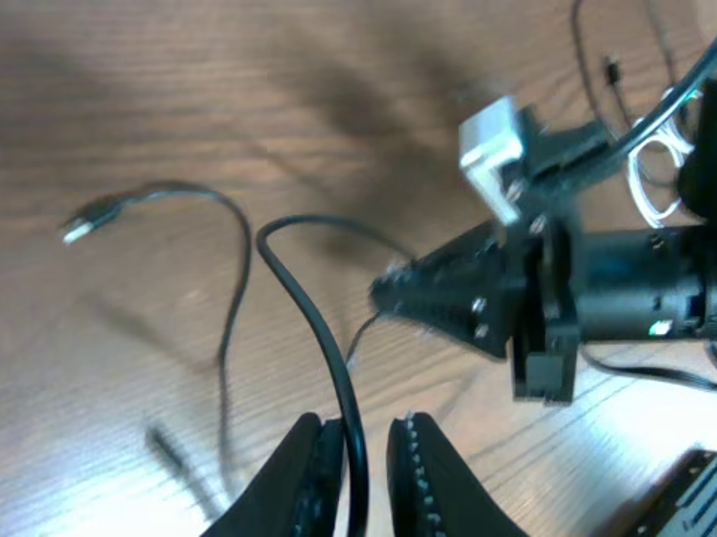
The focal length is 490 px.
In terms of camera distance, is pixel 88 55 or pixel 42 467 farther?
pixel 88 55

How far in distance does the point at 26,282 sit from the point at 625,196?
54.8 cm

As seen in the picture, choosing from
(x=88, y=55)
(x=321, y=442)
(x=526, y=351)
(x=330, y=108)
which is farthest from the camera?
(x=330, y=108)

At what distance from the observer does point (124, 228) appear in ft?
0.909

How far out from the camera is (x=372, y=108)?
0.377 meters

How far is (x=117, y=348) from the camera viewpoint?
0.266 meters

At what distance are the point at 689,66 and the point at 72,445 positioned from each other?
819mm

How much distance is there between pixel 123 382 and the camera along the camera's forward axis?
26.4 cm

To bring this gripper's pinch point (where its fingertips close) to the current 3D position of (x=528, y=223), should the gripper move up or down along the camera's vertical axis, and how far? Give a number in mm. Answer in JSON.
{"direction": "up", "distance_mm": 53}

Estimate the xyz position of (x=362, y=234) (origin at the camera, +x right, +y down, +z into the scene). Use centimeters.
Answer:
(0.3, -2.4, 35.4)

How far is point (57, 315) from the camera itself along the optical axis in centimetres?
25.5

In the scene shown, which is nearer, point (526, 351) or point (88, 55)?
point (526, 351)

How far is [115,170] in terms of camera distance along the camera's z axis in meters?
0.280

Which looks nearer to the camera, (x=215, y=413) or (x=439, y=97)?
(x=215, y=413)

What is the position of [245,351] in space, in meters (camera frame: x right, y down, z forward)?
(-0.069, 0.051, 0.300)

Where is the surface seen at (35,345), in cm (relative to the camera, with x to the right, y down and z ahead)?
(-16.4, 3.9, 24.8)

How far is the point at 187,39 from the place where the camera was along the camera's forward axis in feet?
1.026

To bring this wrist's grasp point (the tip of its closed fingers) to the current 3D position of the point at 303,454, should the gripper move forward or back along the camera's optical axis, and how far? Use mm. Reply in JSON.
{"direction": "back", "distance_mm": 19}

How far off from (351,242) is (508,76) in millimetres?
251

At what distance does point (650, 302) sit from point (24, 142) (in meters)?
0.323

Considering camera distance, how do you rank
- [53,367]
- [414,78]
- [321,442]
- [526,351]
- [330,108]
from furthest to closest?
[414,78] > [330,108] > [53,367] > [526,351] > [321,442]

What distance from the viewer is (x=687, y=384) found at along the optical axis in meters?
0.528

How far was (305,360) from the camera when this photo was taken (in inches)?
12.50

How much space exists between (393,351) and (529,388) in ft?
0.436

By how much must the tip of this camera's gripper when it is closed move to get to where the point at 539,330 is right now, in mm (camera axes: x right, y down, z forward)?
(82, -6, 125)

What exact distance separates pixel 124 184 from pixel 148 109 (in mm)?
50

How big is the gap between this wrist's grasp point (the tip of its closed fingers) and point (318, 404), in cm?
23.0
